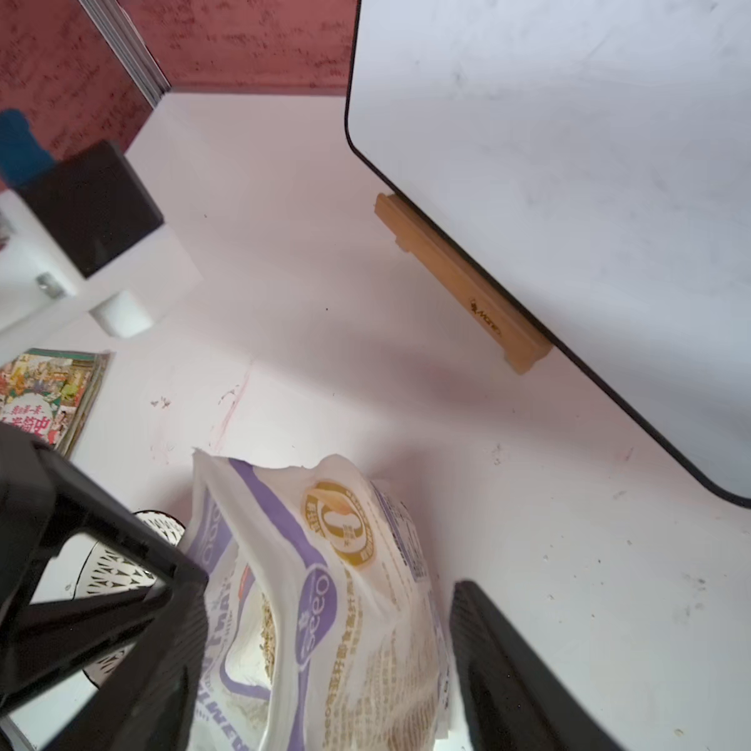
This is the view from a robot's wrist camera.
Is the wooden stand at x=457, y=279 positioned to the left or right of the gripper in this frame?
Right, that's it.
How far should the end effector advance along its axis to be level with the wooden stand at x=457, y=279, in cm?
Looks like 26.4 cm.
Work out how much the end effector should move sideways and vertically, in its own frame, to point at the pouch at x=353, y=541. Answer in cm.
It's 1.3 cm right and 6.0 cm down in the gripper's frame.
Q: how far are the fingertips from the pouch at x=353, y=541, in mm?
roughly 97 mm
